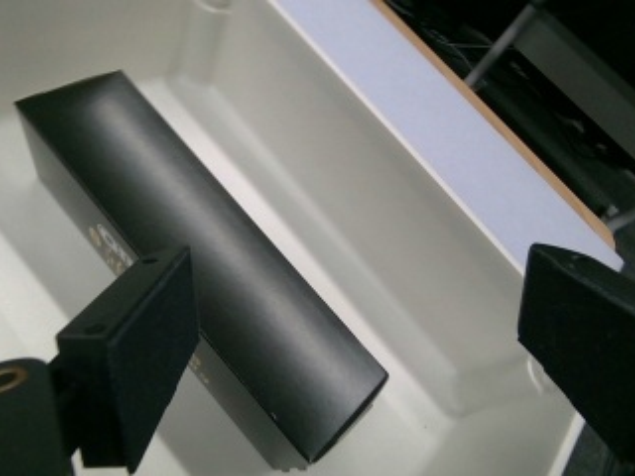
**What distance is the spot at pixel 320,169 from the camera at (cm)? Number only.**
26

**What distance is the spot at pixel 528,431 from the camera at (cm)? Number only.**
19

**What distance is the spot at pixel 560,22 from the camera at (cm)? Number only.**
158

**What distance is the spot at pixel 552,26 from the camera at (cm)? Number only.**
153

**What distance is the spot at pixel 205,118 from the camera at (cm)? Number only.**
28

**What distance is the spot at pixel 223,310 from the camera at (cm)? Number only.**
17

